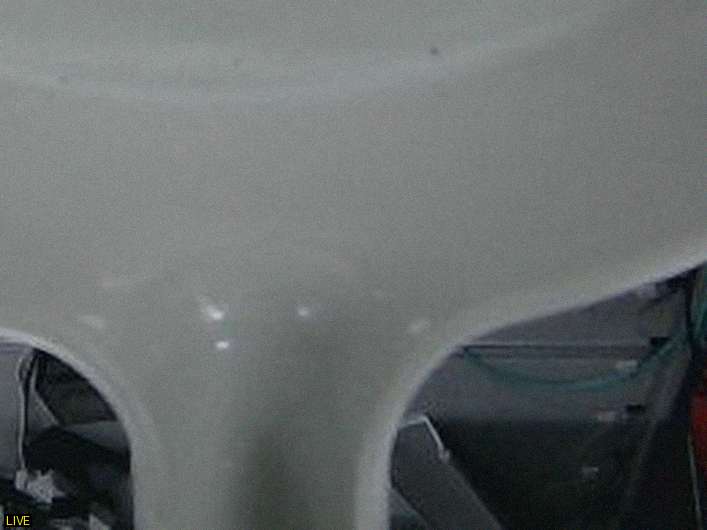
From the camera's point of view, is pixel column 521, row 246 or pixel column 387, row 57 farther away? pixel column 387, row 57
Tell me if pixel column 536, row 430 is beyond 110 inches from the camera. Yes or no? no
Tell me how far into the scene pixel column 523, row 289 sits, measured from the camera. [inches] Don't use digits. six inches
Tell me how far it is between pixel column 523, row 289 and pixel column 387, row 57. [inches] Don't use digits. two inches
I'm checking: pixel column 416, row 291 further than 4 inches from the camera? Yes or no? yes
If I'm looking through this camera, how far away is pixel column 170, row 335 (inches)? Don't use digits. six inches
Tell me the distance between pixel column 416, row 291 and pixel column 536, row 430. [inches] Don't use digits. seventy-four inches
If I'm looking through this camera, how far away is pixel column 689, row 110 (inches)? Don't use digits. seven inches
